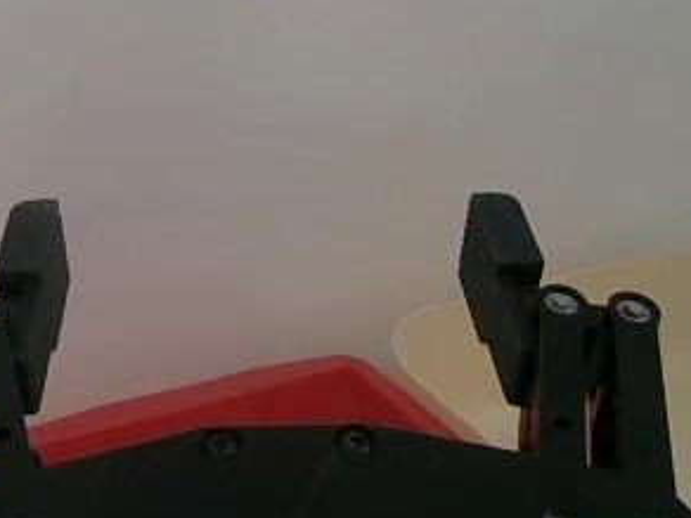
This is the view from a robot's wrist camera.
Question: how far is it the spot at pixel x=535, y=57 to the spot at pixel x=592, y=10
[m] Answer in JSON.
Answer: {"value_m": 0.049}

Question: Measure the spot at pixel x=325, y=76 to the spot at pixel x=230, y=344, straight line. [m] Answer in JSON.
Answer: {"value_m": 0.144}

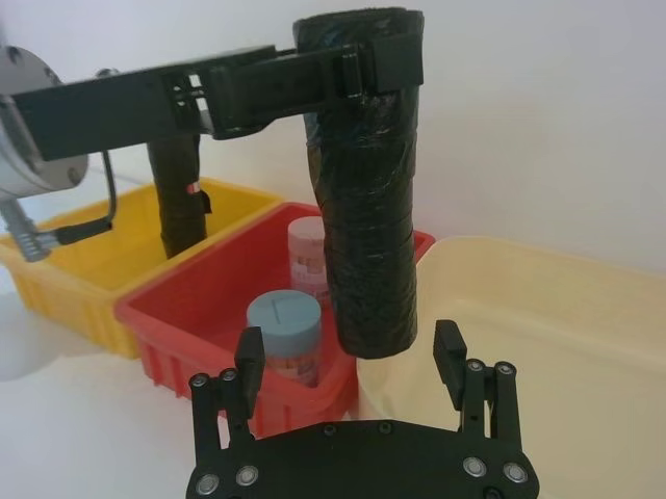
Question: how far is it the spot at pixel x=131, y=341 to the spot at pixel x=356, y=373
[m] Answer in JSON.
Answer: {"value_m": 0.188}

Question: Measure the spot at pixel x=375, y=385 to the spot at pixel x=125, y=48, straight line. [m] Answer in JSON.
Answer: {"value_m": 0.581}

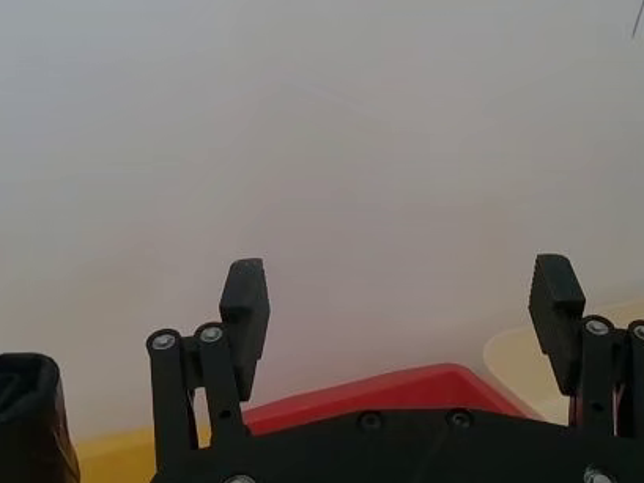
Question: how far is it the spot at pixel x=566, y=472 to the spot at pixel x=599, y=84
[m] Answer in JSON.
Answer: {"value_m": 0.472}

Question: Measure the spot at pixel x=389, y=447 to the spot at pixel x=43, y=334, straight line. [m] Answer in JSON.
Answer: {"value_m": 0.289}

